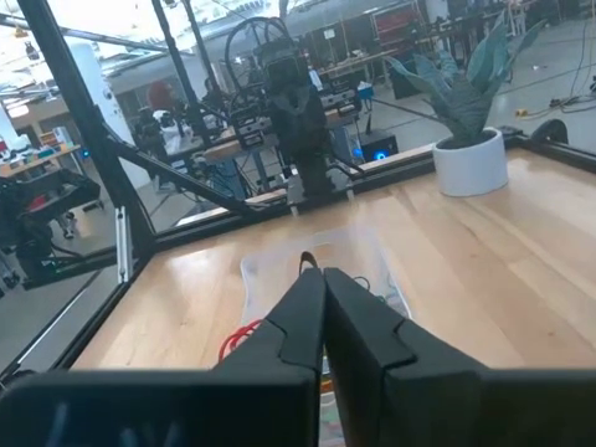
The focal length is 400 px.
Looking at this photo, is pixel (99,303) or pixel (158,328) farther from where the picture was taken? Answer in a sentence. Measured from the camera, the farther of pixel (99,303) and pixel (158,328) is pixel (99,303).
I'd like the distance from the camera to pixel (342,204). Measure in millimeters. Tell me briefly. The depth at pixel (342,204) is 747 millimetres.
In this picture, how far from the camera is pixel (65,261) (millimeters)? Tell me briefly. The camera is separated from pixel (65,261) by 839 millimetres.
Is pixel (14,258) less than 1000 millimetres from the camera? Yes
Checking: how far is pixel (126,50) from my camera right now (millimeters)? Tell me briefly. From the lens, pixel (126,50) is about 3438 millimetres away.
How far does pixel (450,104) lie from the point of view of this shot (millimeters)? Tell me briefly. The camera is separated from pixel (450,104) by 592 millimetres.
